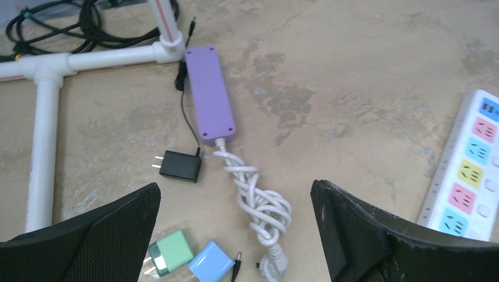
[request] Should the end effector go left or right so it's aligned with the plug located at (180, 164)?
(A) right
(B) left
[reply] (B)
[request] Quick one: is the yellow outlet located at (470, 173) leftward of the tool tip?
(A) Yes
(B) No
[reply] (B)
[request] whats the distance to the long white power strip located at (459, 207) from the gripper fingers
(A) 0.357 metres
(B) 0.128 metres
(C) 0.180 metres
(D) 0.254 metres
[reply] (A)
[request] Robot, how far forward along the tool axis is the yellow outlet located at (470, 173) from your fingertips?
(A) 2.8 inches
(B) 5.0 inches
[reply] (B)
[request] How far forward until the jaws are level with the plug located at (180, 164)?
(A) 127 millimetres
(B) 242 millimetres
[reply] (A)
